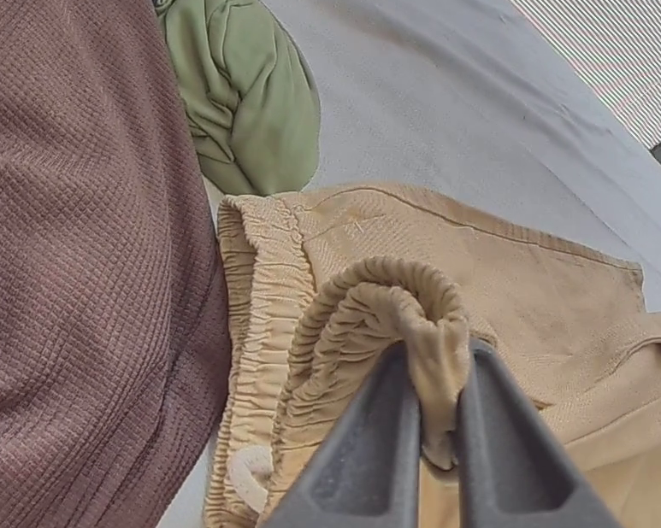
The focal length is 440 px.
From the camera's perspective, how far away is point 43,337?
0.408 feet

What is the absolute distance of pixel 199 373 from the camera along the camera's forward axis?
6.97 inches

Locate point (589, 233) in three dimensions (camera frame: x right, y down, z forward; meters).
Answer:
(0.290, -0.020, 0.454)

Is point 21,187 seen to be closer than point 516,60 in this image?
Yes

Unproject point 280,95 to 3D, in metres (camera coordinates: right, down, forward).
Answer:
(-0.027, -0.082, 0.212)

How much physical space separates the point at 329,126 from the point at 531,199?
0.23m

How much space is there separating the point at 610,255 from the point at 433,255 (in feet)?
1.07

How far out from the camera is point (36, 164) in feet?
0.41

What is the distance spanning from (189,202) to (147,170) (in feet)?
0.08

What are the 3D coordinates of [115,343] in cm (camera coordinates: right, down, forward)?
(-6.8, 2.8, 14.3)

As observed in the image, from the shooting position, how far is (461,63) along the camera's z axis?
0.44m

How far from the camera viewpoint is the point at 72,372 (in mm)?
134

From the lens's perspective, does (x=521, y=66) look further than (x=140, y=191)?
Yes

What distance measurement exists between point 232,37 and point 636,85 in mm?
1360

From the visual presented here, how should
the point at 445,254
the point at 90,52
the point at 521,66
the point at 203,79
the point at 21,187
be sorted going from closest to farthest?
the point at 21,187 < the point at 90,52 < the point at 203,79 < the point at 445,254 < the point at 521,66

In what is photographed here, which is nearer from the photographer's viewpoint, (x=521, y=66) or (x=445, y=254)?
(x=445, y=254)

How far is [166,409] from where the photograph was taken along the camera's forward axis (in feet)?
0.54

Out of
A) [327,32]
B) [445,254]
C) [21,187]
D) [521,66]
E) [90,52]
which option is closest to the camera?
[21,187]

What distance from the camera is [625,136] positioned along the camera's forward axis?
0.92 m

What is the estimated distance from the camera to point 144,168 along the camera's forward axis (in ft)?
0.56

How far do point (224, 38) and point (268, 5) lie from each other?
12.1cm

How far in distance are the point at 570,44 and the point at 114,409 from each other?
133.1 cm

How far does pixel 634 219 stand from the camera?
600 mm
